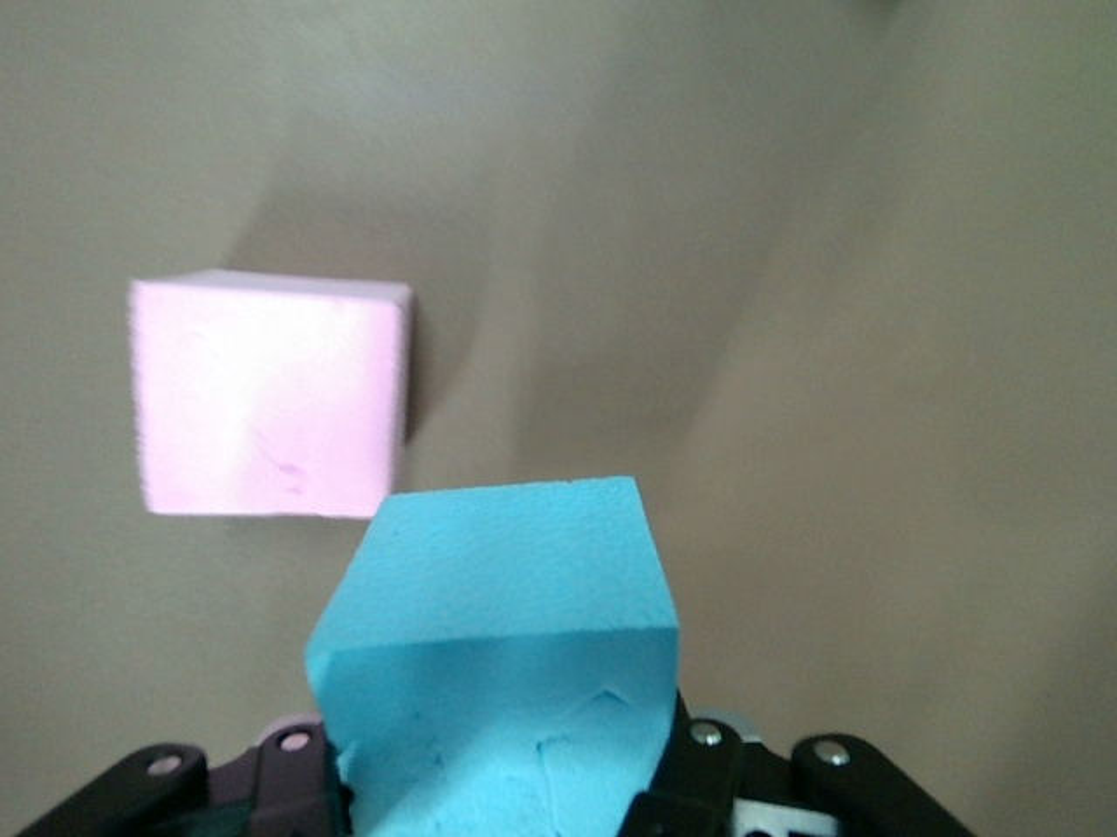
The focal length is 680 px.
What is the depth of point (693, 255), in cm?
24.1
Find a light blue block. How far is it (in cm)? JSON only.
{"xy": [494, 646], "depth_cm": 10.6}
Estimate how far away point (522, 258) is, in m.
0.23
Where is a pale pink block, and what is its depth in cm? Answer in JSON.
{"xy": [269, 379], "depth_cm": 16.9}
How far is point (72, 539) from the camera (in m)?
0.23
